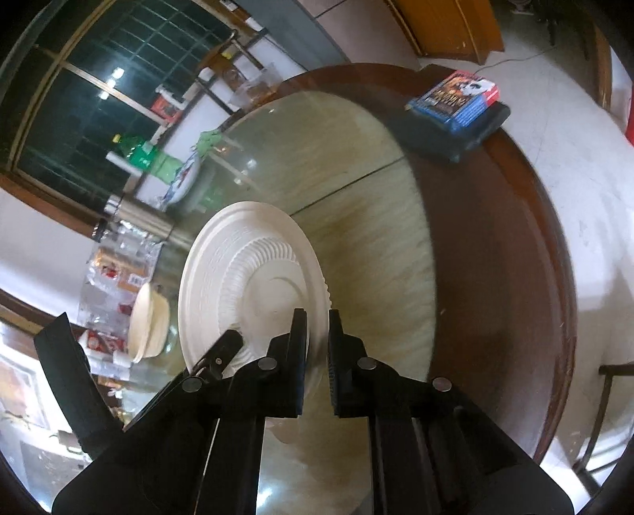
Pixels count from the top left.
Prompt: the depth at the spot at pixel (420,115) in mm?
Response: About 203mm.

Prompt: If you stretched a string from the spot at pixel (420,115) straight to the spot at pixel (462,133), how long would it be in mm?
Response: About 51mm.

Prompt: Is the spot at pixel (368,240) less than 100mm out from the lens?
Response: No.

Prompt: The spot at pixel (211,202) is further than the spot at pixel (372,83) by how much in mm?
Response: About 158mm.

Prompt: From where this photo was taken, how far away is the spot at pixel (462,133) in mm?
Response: About 174mm.

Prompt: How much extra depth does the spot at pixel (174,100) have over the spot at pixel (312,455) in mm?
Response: About 943mm.

